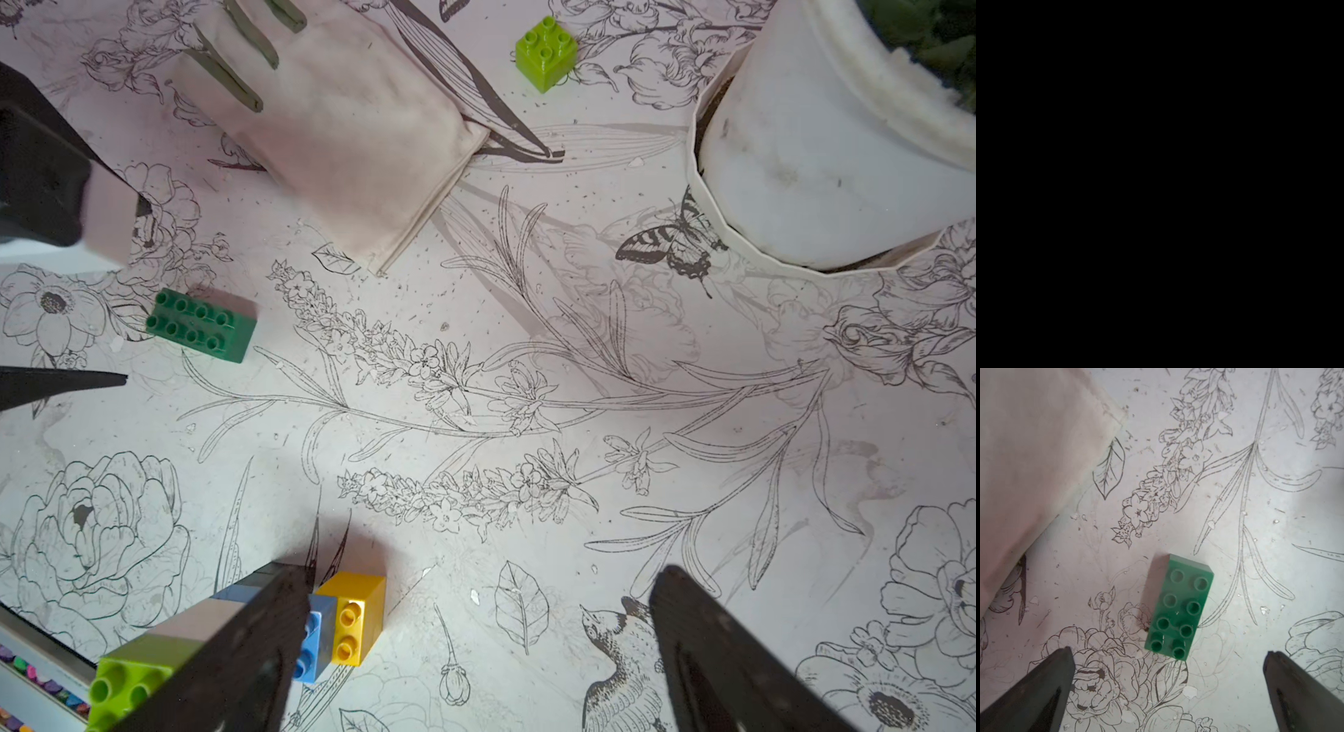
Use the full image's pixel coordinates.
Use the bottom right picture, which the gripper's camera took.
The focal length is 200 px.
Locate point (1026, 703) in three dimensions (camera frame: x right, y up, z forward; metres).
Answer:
(-0.044, -0.047, 0.069)

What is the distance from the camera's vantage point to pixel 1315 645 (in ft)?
0.52

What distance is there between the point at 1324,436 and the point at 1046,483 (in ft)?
0.64

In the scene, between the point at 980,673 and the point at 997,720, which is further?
the point at 980,673

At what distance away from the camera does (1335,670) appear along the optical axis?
6.28 inches

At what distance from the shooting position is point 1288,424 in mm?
134

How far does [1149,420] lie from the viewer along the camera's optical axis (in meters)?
0.14

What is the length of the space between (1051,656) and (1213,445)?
0.15m

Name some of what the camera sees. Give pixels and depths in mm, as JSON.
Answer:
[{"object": "dark green brick", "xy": [1180, 608], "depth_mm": 138}]

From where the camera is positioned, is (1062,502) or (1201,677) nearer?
(1062,502)

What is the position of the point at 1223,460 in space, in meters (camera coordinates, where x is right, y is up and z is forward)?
(0.043, 0.059, 0.140)

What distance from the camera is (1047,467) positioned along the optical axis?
0.14m

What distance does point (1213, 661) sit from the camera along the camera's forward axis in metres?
0.17

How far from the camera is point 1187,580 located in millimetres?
135

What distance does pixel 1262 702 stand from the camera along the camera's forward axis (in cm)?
16.8

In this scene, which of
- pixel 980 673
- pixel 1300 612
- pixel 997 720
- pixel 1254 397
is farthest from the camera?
pixel 980 673

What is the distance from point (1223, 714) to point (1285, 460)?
0.19 meters

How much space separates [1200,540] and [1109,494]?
0.07 m
